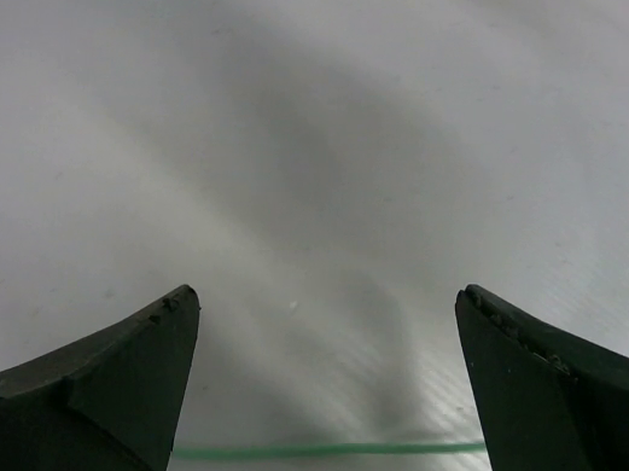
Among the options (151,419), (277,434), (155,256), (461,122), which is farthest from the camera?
(461,122)

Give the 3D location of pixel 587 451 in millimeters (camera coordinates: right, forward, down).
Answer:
(44, 74, 34)

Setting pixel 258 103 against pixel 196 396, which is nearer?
pixel 196 396

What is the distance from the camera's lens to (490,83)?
23.8cm

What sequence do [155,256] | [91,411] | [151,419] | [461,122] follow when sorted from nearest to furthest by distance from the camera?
[91,411] → [151,419] → [155,256] → [461,122]

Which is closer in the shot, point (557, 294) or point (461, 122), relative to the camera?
point (557, 294)

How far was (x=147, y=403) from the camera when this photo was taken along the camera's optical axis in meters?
0.109

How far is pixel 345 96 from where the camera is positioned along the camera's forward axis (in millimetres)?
235

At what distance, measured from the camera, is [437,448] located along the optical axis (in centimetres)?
18.6

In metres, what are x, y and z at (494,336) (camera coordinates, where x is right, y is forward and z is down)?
(0.044, 0.115, 0.025)

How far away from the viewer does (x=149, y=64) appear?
23.8 centimetres

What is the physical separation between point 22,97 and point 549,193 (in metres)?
0.258

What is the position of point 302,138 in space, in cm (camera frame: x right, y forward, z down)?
(-0.6, 22.7, -4.7)

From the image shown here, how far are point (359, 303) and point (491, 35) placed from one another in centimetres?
16.3

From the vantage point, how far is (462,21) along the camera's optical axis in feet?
0.820

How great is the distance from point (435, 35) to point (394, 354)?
166mm

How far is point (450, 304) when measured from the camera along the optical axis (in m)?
0.203

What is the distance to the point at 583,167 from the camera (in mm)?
225

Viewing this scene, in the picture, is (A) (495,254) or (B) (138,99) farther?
(B) (138,99)

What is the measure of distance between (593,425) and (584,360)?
0.015m

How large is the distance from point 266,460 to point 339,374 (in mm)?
43

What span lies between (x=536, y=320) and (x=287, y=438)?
0.116 metres

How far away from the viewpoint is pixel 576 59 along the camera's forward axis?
24.4 cm
